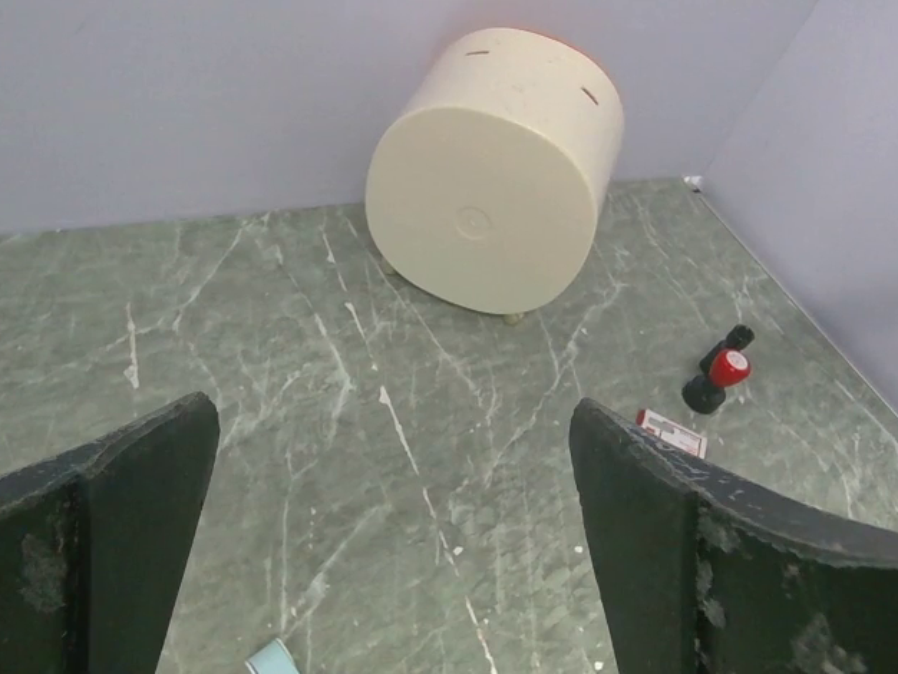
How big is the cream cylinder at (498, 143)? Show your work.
True span ~ 28.1 cm
Opposite edges: (450, 302), (533, 33)
Span in pixels = sqrt((533 - 450)**2 + (302 - 33)**2) = 282 px
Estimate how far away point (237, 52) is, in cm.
59.5
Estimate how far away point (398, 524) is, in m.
0.536
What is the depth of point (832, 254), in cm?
83.5
